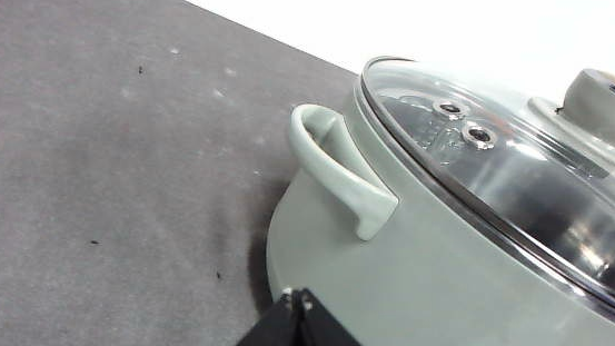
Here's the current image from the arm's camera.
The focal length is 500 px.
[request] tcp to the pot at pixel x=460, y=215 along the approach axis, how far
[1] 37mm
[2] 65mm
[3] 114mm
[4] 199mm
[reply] [2]
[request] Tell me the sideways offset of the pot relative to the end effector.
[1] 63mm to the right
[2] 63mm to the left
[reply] [1]
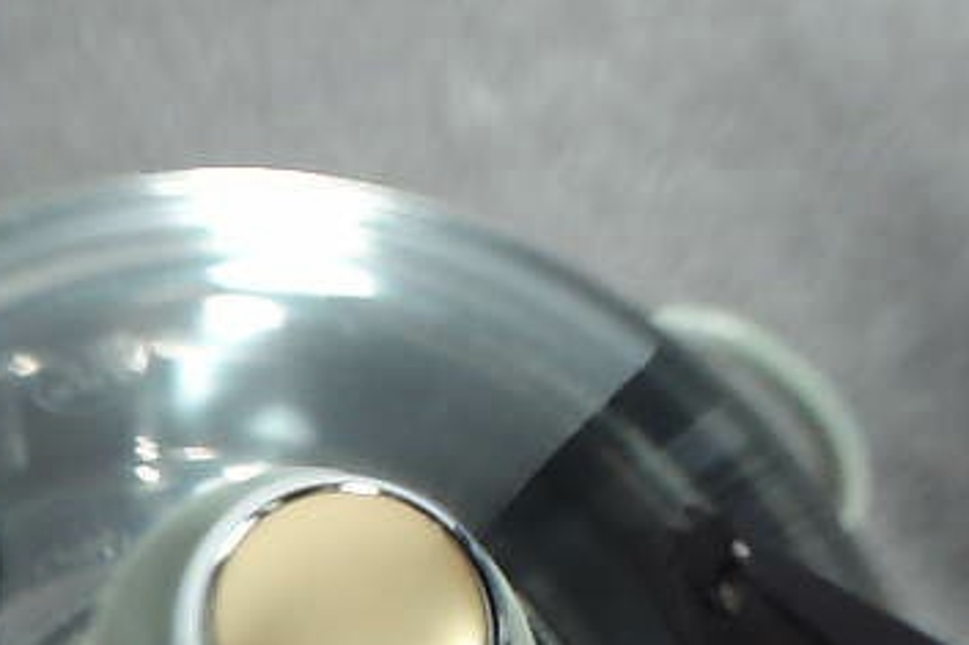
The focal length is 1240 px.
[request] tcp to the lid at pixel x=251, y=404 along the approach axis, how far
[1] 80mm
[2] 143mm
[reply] [2]
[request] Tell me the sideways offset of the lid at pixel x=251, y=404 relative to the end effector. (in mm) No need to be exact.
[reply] 19mm to the left.
